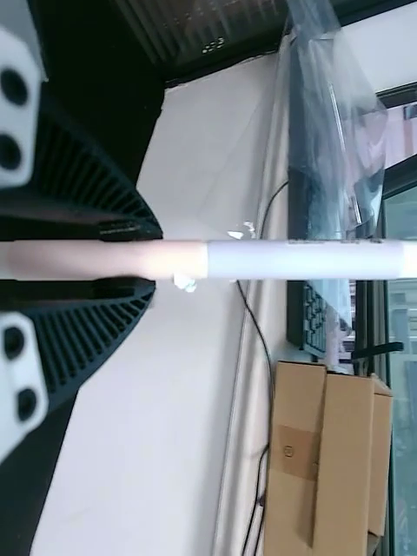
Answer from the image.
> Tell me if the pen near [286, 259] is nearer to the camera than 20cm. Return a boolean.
true
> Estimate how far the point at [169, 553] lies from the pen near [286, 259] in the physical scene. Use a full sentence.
distance from the pen near [286, 259] to the point at [169, 553] is roughly 40.1cm
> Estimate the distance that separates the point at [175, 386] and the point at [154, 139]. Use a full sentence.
As the crow flies, the point at [175, 386] to the point at [154, 139] is 49.4cm.
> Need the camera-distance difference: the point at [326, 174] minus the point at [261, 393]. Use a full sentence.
From the camera, the point at [326, 174] is more distant than the point at [261, 393] by 16.5cm.
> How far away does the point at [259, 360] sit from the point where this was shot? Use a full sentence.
From where the picture was taken, the point at [259, 360] is about 43.6cm away.
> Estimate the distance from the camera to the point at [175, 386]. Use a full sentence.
From where the picture was taken, the point at [175, 386] is about 49.2cm away.
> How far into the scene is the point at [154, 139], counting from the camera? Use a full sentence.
From the look of it, the point at [154, 139] is 76.9cm from the camera.
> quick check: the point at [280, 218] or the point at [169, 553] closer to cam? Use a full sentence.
Comparing the point at [280, 218] with the point at [169, 553], the nearer to the camera is the point at [169, 553].
